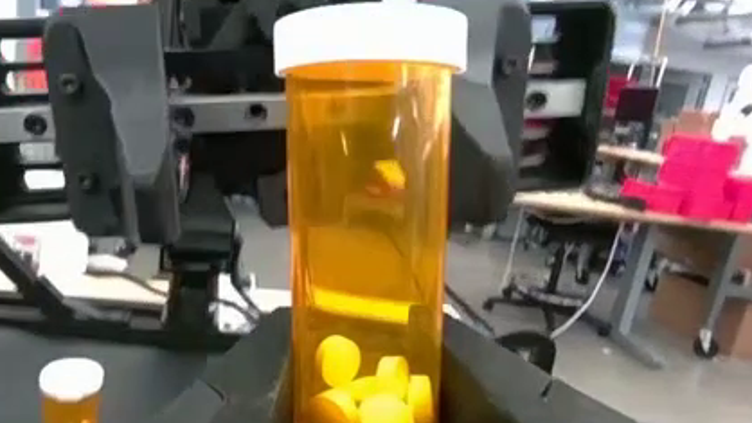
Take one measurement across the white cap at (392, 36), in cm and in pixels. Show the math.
Actual size ≈ 2.7 cm
Opposite edges: (273, 39), (466, 35)
Size in the image = √((466 − 273)² + (39 − 35)²) = 193 px
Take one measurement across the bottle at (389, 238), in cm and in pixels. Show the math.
Actual size ≈ 2.2 cm
Opposite edges: (292, 238), (445, 238)
Size in the image = 445 − 292 = 153 px
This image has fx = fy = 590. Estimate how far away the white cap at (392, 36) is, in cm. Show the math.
Distance from the camera = focal length × actual size / size in the image = 590 × 2.7 / 193 = 8.3 cm
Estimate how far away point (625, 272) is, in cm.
319.8
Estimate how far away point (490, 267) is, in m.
3.935
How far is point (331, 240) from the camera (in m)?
0.082
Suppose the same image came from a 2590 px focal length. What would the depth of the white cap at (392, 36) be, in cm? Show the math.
Distance from the camera = focal length × actual size / size in the image = 2590 × 2.7 / 193 = 36.2 cm
